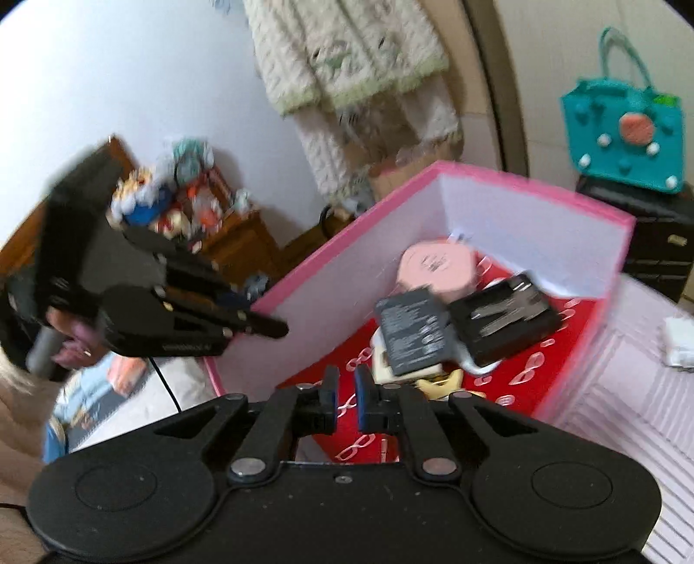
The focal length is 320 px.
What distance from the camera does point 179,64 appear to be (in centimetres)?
92.1

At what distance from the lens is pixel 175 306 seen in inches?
7.15

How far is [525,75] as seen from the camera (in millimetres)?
610

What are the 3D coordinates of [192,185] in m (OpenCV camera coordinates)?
(-0.597, -0.457, 1.122)

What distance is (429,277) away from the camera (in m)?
0.28

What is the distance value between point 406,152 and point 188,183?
33.61 inches

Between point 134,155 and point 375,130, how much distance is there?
1068 mm

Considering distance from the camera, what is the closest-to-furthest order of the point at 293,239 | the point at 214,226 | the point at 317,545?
the point at 317,545, the point at 214,226, the point at 293,239

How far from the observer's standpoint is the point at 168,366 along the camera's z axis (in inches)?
31.51

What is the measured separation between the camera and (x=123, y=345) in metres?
0.14

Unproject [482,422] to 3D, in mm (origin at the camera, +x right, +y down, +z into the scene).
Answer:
(35, 30, 72)

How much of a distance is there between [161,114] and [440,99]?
1.09 meters

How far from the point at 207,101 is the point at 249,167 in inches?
14.59

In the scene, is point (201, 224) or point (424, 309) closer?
point (424, 309)

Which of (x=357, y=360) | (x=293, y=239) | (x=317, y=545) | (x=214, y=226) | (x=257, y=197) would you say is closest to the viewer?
(x=317, y=545)

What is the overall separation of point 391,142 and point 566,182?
0.82 meters

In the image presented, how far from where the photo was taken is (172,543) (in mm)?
34

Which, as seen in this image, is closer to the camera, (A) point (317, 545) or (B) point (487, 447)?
(A) point (317, 545)

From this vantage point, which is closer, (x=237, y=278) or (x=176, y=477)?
(x=176, y=477)

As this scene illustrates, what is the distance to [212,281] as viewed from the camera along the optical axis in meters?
0.23

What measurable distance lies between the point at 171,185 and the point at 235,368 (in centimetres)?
112.4

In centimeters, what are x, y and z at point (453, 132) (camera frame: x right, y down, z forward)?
(40.7, -62.1, 102.6)

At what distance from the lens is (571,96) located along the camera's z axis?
17.48 inches
